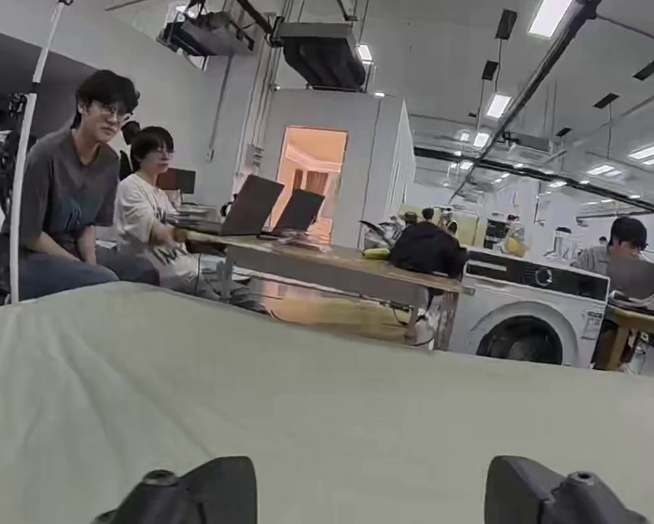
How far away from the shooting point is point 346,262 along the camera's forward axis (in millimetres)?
1163

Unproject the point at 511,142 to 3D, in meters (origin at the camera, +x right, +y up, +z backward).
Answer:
(3.797, 2.581, -7.034)

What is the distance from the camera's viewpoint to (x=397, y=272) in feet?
3.78

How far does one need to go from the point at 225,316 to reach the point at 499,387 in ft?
2.28

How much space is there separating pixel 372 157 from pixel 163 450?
6.11 meters

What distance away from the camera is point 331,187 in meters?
6.45

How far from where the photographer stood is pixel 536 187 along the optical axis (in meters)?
6.95

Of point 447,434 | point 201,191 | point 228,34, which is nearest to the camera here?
point 447,434

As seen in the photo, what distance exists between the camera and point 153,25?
4.67m

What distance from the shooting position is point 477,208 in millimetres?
7272

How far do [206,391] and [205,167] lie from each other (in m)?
5.94

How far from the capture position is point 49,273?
1056 mm

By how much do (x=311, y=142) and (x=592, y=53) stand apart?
18.188 feet

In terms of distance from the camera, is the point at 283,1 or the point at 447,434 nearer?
the point at 447,434

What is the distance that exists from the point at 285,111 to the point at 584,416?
6.47 meters

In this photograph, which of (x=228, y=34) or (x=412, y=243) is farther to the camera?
(x=228, y=34)

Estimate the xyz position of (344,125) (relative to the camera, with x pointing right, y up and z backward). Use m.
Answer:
(0.268, 2.308, -6.107)

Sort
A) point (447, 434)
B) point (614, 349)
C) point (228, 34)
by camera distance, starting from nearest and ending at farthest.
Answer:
1. point (447, 434)
2. point (614, 349)
3. point (228, 34)

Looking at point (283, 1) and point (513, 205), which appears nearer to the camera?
point (283, 1)

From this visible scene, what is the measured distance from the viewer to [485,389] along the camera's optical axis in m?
0.71

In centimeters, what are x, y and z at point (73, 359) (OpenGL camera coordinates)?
(-43.4, -15.3, -53.7)

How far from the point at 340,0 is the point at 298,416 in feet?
23.16

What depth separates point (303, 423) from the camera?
0.50 meters
